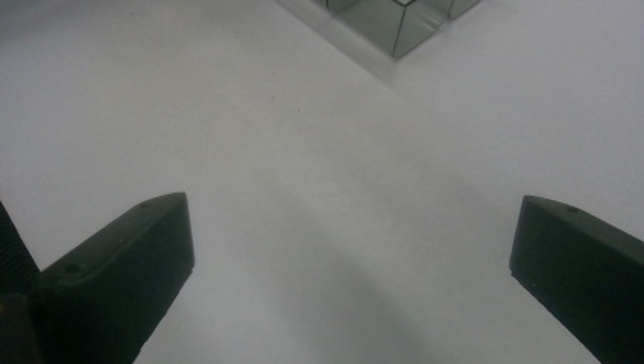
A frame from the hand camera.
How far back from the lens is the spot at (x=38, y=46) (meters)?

0.222

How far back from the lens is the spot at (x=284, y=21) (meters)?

0.240

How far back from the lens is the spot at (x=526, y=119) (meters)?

0.205

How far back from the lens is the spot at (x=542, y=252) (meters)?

0.080

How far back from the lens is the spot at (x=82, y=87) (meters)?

0.207

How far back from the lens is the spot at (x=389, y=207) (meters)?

0.176

